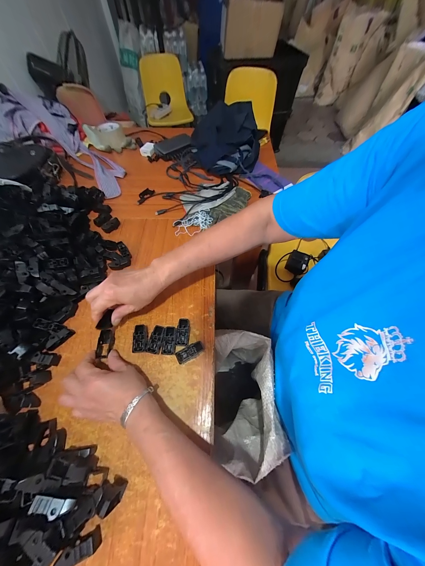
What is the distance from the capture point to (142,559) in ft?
0.80

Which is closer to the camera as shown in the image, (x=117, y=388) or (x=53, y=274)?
(x=117, y=388)

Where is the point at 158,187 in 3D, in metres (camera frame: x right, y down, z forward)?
(-0.160, -0.284, 0.584)

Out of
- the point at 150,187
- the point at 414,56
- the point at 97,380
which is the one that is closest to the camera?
the point at 97,380

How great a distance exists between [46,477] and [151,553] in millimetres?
165

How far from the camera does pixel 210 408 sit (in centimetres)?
32.0

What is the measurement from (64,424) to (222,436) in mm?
266

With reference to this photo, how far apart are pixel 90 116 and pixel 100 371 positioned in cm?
154.0

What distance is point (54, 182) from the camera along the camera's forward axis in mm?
579

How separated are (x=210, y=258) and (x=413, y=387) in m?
0.28

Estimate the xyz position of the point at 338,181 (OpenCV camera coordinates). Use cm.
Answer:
(15.4, -12.4, 24.0)

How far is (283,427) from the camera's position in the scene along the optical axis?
36.5 cm

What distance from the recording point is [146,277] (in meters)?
0.33

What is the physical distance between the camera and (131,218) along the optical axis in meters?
0.53

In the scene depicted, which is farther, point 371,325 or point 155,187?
point 155,187

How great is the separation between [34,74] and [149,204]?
1235 mm

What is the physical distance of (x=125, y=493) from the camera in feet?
0.90

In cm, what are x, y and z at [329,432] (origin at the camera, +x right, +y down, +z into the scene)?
(12.7, 16.1, 21.2)

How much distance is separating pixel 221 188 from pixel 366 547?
0.62m

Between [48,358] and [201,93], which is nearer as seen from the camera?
[48,358]

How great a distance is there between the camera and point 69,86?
95.6 cm

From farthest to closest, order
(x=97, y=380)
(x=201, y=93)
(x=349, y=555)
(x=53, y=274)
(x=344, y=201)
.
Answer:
1. (x=201, y=93)
2. (x=53, y=274)
3. (x=97, y=380)
4. (x=344, y=201)
5. (x=349, y=555)

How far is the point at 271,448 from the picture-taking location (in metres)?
0.33
